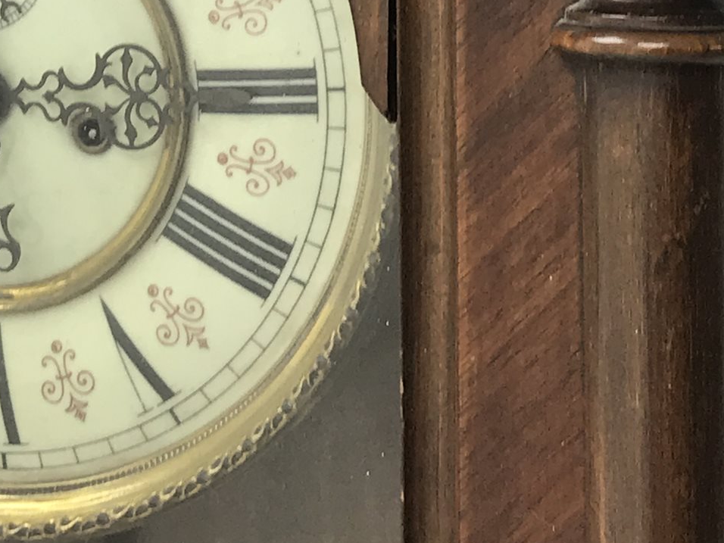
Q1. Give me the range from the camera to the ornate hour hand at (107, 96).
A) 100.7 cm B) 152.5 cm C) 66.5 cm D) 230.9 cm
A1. C)

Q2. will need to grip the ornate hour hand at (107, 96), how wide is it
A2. 2.0 cm

